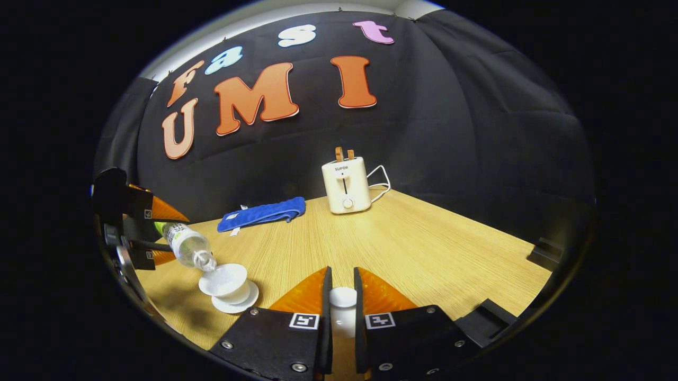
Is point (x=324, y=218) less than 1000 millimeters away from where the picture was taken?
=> yes
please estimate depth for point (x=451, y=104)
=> 528 millimeters
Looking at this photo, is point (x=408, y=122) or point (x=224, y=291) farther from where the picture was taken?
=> point (x=408, y=122)
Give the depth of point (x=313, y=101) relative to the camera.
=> 607 millimeters
